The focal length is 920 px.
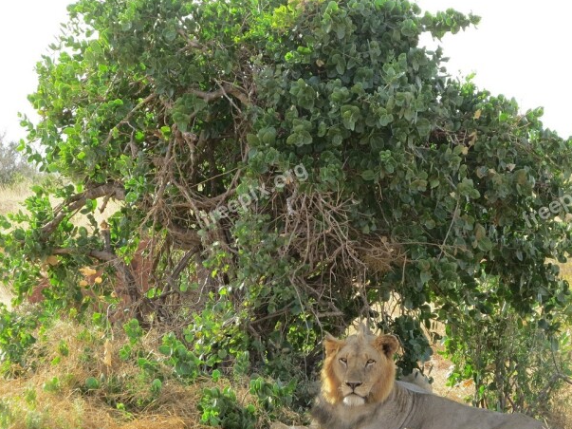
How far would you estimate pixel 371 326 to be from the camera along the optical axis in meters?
8.36

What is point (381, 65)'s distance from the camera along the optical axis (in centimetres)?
770

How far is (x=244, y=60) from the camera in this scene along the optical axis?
8002 millimetres

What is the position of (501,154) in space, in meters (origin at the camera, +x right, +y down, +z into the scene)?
(1.81, -0.51, 7.77)

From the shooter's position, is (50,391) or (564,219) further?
(564,219)

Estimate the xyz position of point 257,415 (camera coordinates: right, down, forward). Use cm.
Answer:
(-22, 158, 723)

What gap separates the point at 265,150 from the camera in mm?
7420

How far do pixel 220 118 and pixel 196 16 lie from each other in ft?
3.28

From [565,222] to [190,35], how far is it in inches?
153

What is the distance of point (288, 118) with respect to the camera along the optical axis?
7319mm

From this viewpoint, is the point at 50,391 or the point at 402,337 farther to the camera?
the point at 402,337

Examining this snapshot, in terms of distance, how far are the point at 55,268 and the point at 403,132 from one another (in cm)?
378

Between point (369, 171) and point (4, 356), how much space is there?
3.54 meters

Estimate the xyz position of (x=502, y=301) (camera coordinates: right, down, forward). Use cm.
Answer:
(215, 86, 914)

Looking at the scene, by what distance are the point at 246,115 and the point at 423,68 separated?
1542 millimetres

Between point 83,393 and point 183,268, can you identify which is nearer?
point 83,393

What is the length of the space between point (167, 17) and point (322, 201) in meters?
1.94

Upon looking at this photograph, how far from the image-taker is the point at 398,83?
721cm

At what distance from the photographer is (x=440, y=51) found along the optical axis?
7.93 m

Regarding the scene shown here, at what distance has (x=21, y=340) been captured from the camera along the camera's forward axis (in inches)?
320

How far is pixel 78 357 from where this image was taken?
7560mm
